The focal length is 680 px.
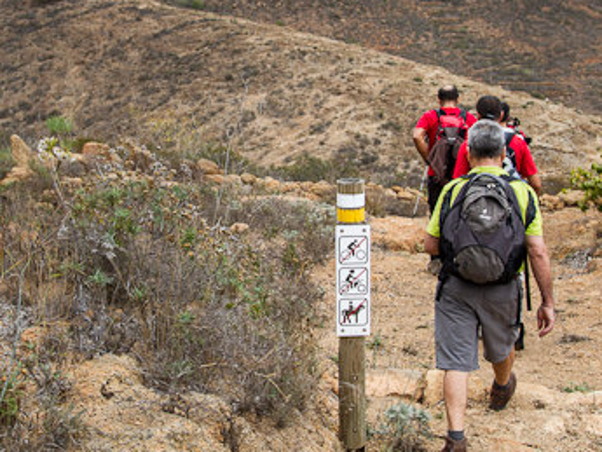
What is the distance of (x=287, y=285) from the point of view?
15.5ft

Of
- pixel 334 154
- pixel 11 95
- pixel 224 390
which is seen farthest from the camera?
pixel 11 95

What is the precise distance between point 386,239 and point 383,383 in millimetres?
3356

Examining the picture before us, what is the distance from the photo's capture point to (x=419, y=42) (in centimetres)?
3094

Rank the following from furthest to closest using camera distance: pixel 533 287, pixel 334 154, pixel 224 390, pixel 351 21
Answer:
pixel 351 21, pixel 334 154, pixel 533 287, pixel 224 390

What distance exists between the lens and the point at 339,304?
313cm

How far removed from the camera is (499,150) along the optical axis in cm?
339

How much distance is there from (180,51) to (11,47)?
7444 mm

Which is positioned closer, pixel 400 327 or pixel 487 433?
pixel 487 433

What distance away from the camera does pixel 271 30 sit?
80.4 feet

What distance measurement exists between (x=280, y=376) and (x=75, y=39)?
25060mm

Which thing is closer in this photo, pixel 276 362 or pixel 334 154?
pixel 276 362

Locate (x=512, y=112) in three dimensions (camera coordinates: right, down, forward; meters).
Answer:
(5.67, -3.11, 18.99)

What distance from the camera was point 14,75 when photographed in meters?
24.0

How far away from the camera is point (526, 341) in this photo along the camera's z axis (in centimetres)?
530

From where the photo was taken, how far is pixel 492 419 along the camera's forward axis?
153 inches

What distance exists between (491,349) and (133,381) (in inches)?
70.9

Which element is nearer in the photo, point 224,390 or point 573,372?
point 224,390

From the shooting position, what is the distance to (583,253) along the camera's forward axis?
6.99m

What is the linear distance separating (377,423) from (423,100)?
657 inches

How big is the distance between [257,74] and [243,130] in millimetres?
2930

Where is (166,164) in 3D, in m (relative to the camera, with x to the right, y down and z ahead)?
(-0.99, -0.45, 4.90)

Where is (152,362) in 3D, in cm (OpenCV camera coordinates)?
(-61, 56, 277)
